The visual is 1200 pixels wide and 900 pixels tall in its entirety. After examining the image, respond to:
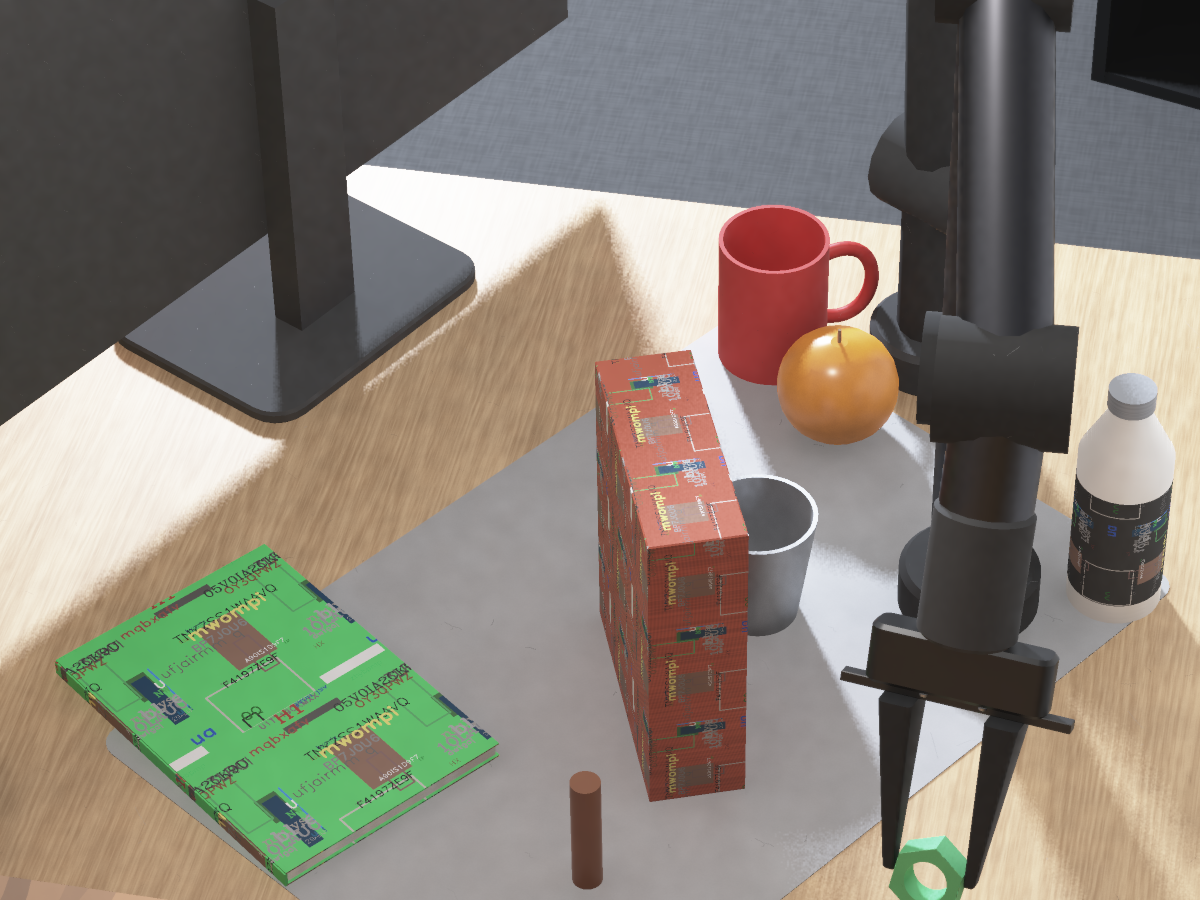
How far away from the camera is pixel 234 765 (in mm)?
2375

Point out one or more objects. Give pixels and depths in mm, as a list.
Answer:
- cylinder (586,830): 2275 mm
- bottle (1121,507): 2409 mm

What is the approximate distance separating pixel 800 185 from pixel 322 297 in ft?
4.894

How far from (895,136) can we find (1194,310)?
0.291m

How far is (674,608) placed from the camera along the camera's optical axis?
225.8 centimetres

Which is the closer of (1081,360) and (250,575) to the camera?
(250,575)

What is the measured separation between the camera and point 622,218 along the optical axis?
2.798 m

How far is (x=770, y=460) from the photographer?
2.596 meters

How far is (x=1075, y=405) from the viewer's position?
2635mm

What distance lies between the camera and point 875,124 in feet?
13.777

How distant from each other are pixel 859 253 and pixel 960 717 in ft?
1.235

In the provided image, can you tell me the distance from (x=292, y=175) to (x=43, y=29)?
0.273 metres

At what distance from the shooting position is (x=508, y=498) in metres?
2.572

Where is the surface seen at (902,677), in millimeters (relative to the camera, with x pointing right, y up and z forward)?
(168, -126, 2154)

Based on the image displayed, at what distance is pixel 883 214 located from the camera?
4080 mm

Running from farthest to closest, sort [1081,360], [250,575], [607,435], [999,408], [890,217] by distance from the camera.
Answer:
1. [890,217]
2. [1081,360]
3. [250,575]
4. [607,435]
5. [999,408]

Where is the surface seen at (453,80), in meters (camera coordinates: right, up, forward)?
(-0.104, 0.262, 2.761)

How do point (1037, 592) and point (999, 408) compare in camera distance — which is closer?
point (999, 408)
